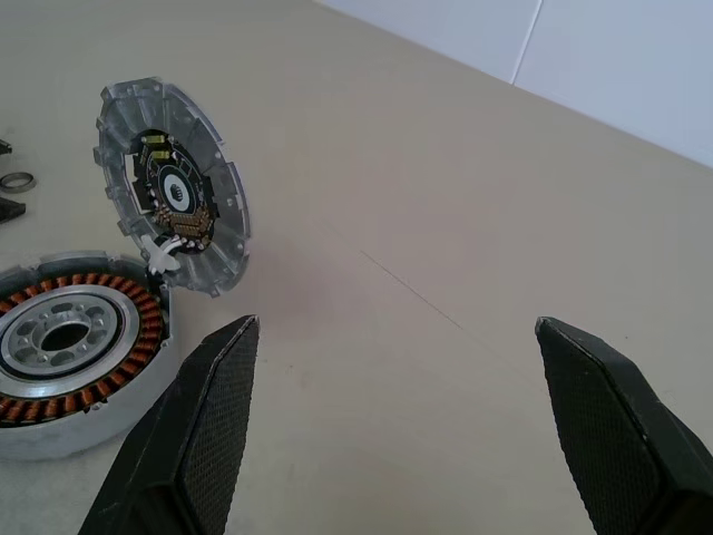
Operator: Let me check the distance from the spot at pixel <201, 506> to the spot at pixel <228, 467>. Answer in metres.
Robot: 0.014 m
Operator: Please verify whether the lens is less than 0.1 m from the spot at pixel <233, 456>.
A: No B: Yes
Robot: B
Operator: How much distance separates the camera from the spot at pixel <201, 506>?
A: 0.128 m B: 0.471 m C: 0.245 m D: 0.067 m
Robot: D
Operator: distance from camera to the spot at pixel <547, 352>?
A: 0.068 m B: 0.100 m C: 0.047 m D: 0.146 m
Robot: B
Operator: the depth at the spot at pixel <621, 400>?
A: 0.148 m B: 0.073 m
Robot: B
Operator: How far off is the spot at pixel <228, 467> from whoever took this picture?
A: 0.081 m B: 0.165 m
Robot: A
